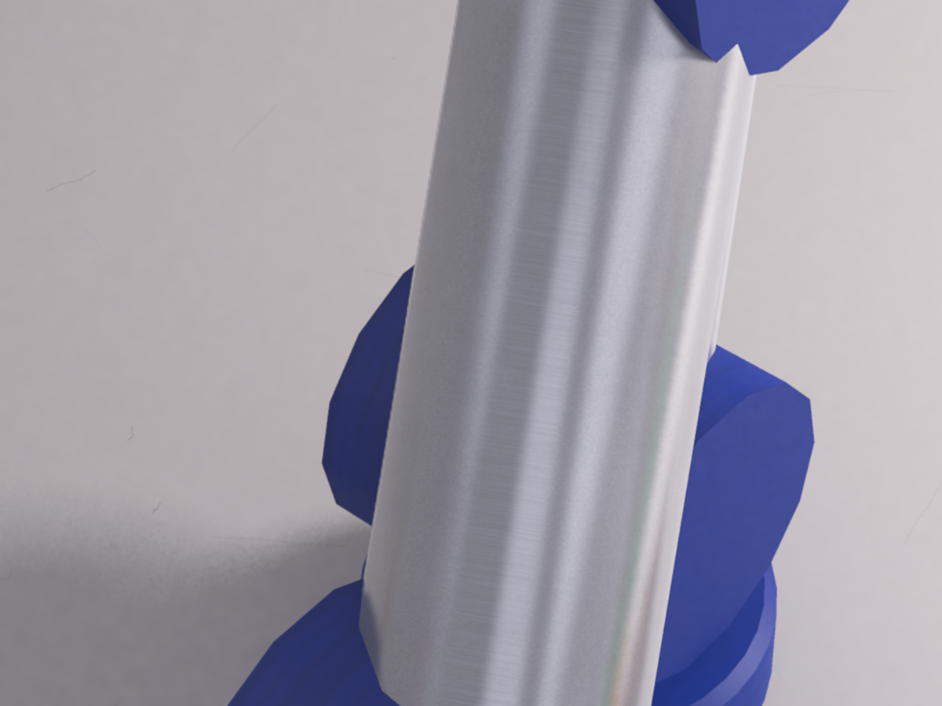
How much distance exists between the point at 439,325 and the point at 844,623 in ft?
0.894

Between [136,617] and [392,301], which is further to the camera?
[136,617]

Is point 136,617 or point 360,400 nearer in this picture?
point 360,400

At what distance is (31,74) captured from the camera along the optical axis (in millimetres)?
1100

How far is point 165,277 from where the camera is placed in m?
1.014

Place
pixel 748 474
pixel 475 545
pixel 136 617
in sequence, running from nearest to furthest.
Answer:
1. pixel 475 545
2. pixel 748 474
3. pixel 136 617

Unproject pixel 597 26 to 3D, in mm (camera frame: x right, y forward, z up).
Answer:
(29, 656, 76)

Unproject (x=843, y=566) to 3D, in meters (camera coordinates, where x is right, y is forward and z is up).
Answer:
(0.120, 0.909, -0.069)

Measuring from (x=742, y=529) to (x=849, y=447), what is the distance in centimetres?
14.7

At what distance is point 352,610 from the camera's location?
0.686m

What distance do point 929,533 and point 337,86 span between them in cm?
30.9

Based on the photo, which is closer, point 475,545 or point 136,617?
point 475,545

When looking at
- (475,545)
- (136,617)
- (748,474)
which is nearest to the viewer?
(475,545)

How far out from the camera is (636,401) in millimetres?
662

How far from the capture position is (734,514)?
0.800 meters

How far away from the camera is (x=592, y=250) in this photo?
65.6 cm

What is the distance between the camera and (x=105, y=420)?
0.963m

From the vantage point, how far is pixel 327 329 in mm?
993

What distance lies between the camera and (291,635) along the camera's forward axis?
680 millimetres

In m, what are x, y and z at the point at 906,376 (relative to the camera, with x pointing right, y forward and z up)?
(0.150, 0.971, -0.008)

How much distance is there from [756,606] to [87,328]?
10.92 inches

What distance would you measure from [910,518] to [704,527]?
0.516 feet
